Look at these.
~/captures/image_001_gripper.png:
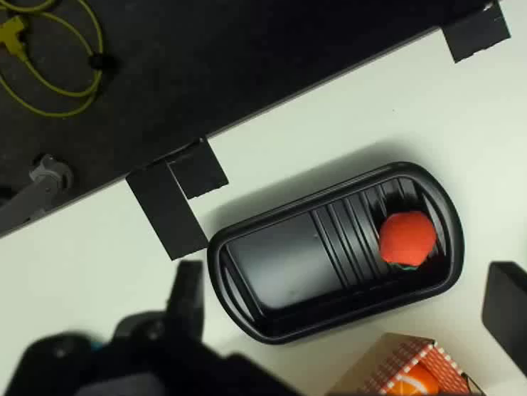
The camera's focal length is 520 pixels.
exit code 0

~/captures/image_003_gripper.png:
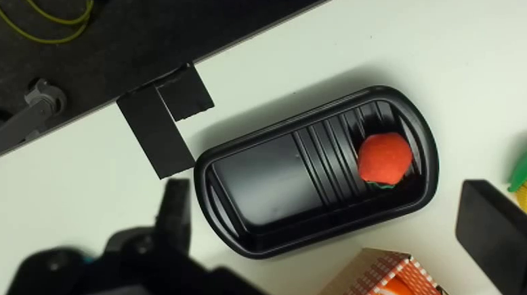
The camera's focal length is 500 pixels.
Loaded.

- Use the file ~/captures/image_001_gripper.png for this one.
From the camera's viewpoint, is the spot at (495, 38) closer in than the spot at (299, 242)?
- Yes.
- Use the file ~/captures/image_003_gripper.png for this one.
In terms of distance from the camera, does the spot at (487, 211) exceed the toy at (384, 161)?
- No.
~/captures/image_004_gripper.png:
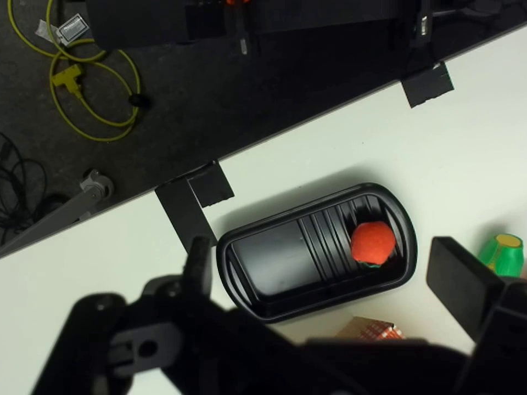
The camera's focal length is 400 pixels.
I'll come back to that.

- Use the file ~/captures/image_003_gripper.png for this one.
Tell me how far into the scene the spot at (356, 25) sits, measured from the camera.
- Approx. 49.9 cm.
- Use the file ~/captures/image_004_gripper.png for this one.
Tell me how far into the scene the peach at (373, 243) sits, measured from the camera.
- Approx. 49.8 cm.
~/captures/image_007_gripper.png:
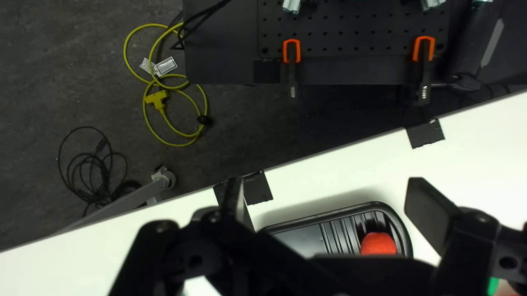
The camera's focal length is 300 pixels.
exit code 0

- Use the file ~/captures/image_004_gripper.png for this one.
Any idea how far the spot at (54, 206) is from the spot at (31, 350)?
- Approx. 96.8 cm.
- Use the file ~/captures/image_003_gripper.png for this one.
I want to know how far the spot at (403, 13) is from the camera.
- Approx. 49.1 cm.
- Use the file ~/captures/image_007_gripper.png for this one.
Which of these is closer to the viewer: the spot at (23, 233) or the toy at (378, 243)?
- The toy at (378, 243).
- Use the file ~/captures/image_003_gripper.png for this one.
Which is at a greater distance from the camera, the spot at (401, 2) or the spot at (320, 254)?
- The spot at (320, 254).
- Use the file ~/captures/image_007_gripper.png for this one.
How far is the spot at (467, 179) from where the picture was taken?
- Approx. 47.1 cm.
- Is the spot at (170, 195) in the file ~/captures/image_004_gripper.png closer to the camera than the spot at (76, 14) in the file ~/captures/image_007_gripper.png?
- Yes.
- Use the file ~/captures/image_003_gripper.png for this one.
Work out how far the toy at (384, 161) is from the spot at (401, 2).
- Approx. 15.6 cm.
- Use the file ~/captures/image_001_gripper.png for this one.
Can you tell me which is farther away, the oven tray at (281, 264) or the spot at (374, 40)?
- The spot at (374, 40).
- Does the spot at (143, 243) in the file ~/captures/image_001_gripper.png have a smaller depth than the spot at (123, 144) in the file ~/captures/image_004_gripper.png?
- Yes.
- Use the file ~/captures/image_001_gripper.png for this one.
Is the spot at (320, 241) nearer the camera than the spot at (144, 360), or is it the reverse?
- The spot at (144, 360).
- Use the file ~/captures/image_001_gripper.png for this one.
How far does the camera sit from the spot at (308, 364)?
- Approx. 62.9 cm.
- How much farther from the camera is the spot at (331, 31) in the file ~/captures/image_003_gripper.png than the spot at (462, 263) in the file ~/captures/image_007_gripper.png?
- 41.9 cm.
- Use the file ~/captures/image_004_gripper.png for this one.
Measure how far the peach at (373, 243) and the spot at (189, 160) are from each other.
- Approx. 101.2 cm.
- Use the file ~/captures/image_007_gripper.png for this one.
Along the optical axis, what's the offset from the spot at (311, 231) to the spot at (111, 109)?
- Approx. 97.5 cm.
